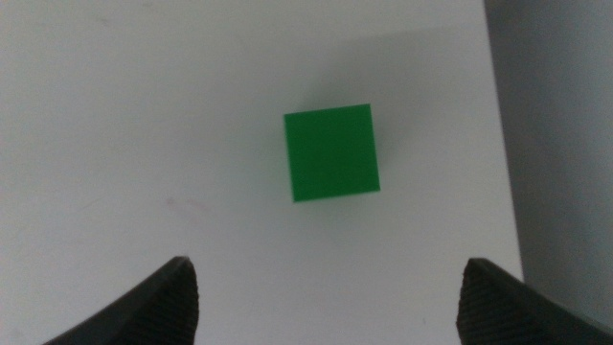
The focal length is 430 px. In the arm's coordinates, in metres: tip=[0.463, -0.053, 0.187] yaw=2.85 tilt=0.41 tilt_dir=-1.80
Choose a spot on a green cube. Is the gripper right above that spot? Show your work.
Green cube: at (330, 152)
Spot straight below the gripper: (324, 232)
Offset right in the image ≈ 0.002 m
Offset up in the image ≈ 0.049 m
Image right, in the arm's axes = (cos(yaw), sin(yaw)) = (cos(2.85), sin(2.85)) = (-0.958, 0.287)
Image up, in the arm's axes = (-sin(yaw), cos(yaw)) = (-0.287, -0.958)
Move = offset right × image right + offset up × image up = 0.002 × (-0.958, 0.287) + 0.049 × (-0.287, -0.958) = (-0.016, -0.046) m
Goal = tip + move = (0.463, -0.053) + (-0.016, -0.046) = (0.447, -0.099) m
Length of the move = √((-0.016)² + (-0.046)²) = 0.049 m
Lined up (within 0.02 m)? 0.049 ≥ 0.02, so no
